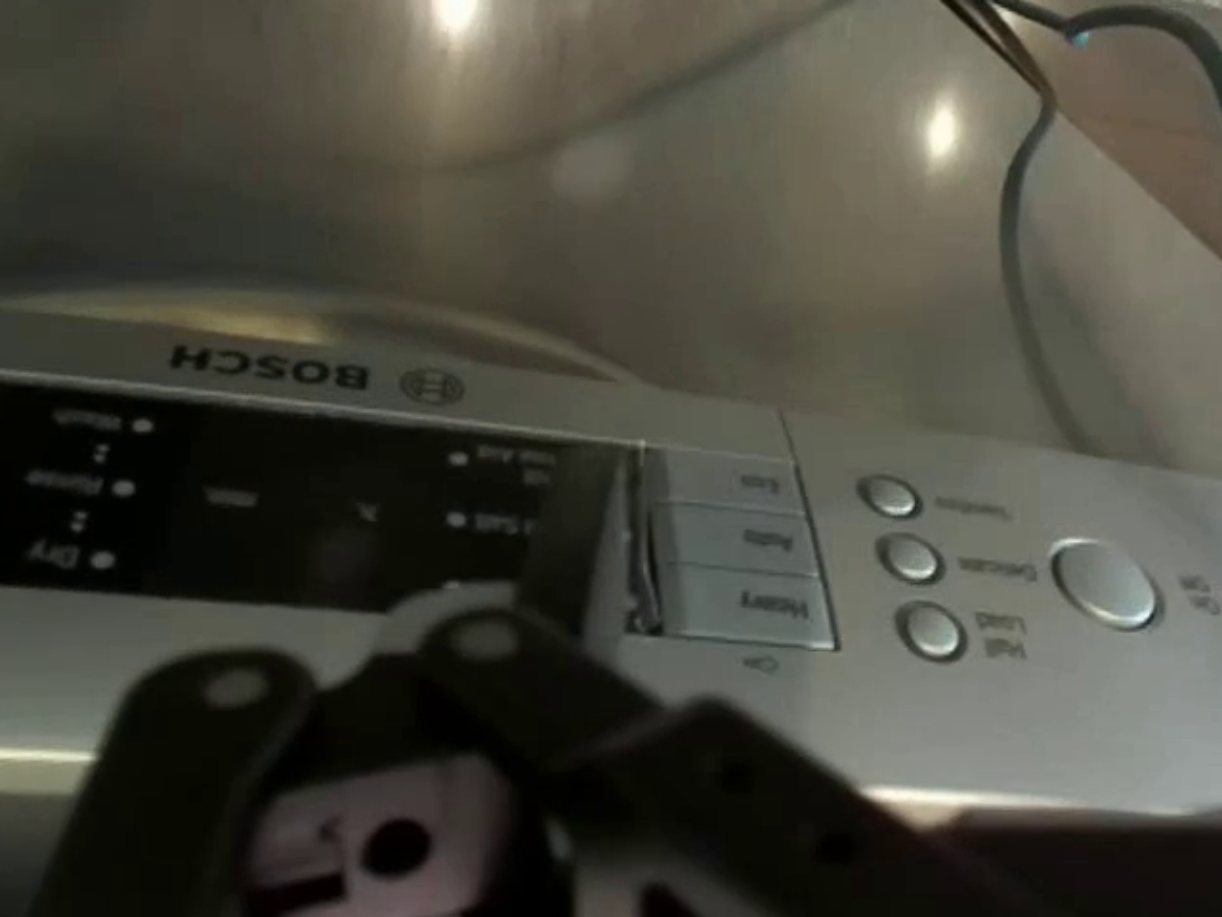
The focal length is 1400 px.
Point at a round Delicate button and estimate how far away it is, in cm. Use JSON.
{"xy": [886, 495], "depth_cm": 27.0}
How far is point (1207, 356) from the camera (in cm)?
41.6
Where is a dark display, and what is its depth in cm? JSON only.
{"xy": [56, 486], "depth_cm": 21.7}
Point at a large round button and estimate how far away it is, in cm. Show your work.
Location: (1098, 575)
Edge pixels: (1067, 545), (1147, 625)
Size in the image = sqrt((1147 - 1067)^2 + (625 - 545)^2) = 113 px
Physical size ≈ 2.1 cm
Depth = focal length * physical size / size in the image = 1400 * 2.1 / 113 = 26.0 cm
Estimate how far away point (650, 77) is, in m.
0.537
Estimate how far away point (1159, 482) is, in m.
0.303
